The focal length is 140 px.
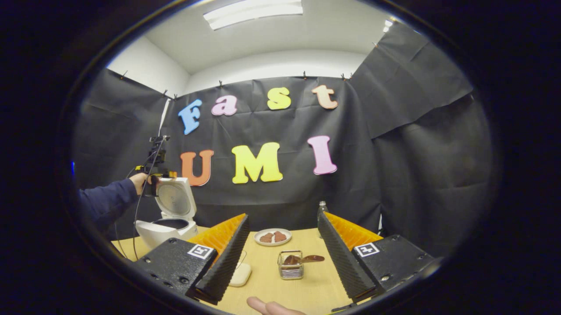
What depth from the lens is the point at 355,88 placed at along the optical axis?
1.04m

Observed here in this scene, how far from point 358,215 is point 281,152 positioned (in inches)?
31.95

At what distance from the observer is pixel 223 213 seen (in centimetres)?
87.6

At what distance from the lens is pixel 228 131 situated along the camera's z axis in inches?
40.64

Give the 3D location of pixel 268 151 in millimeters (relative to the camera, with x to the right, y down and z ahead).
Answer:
(-95, -72, 1014)

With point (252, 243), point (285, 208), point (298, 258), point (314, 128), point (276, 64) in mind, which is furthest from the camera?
point (276, 64)

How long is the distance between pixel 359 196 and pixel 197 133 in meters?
1.39

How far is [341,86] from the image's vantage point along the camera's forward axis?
43.52 inches

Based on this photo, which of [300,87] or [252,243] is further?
[300,87]

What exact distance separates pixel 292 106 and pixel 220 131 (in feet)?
2.11

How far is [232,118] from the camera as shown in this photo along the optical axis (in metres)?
1.06

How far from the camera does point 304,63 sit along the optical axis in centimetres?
144.4

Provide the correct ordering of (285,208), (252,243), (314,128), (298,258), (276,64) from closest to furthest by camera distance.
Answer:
(298,258) < (252,243) < (285,208) < (314,128) < (276,64)

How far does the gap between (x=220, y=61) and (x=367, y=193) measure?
9.457 feet

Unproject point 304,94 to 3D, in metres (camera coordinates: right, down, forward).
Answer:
(0.207, -0.662, 1.120)

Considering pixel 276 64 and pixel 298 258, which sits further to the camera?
pixel 276 64

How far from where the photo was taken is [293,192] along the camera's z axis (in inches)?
36.51

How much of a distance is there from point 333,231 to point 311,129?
39.56 inches

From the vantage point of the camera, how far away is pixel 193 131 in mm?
988

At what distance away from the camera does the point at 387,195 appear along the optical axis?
2.604 feet

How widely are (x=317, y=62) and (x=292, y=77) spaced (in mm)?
745

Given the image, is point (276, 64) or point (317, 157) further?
point (276, 64)

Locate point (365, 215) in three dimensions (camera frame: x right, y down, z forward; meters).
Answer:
(0.655, 0.491, 0.870)
